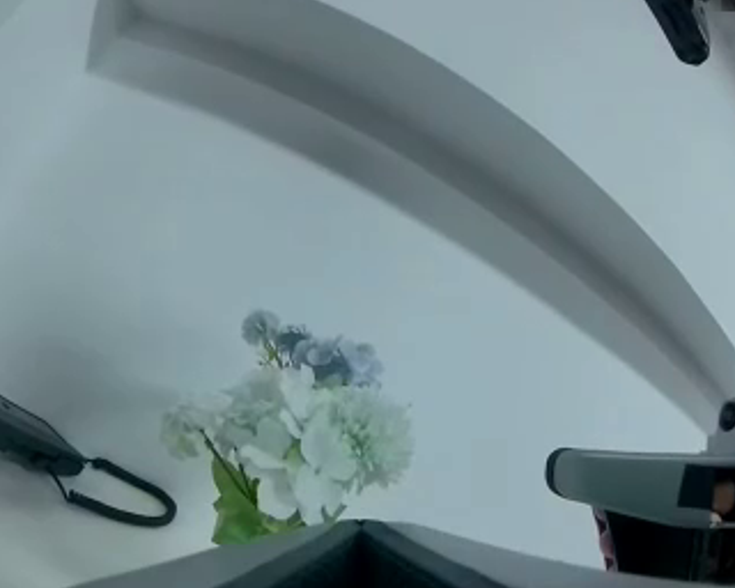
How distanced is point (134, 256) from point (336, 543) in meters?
0.521

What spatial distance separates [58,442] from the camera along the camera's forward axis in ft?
1.103

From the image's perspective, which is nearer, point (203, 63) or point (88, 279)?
point (88, 279)

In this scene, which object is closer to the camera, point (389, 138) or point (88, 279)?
point (88, 279)

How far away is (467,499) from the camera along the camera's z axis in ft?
1.782

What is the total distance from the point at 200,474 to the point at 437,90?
67.4 centimetres

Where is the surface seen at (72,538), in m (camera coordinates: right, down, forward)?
(-0.318, 0.247, 0.239)

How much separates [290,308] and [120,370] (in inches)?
10.63

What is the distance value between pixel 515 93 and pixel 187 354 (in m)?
0.616

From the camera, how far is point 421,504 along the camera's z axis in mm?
519

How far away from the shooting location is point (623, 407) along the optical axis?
2.225ft

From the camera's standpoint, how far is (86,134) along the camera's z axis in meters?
0.460

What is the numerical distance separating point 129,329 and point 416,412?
463 millimetres

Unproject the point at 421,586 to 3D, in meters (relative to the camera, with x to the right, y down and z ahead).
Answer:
(0.014, 0.070, 0.065)

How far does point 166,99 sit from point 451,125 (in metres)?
0.467

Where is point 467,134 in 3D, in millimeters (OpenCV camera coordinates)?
(165, -269, 558)

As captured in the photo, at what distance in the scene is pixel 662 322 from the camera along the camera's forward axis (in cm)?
73.7

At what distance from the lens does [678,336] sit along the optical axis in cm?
74.7

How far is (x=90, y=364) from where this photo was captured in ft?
1.371

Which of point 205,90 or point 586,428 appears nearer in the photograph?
point 205,90

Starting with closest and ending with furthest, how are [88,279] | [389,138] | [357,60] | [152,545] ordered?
1. [152,545]
2. [88,279]
3. [357,60]
4. [389,138]

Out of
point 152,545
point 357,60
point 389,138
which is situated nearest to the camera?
point 152,545

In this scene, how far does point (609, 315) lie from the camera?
2.264 ft
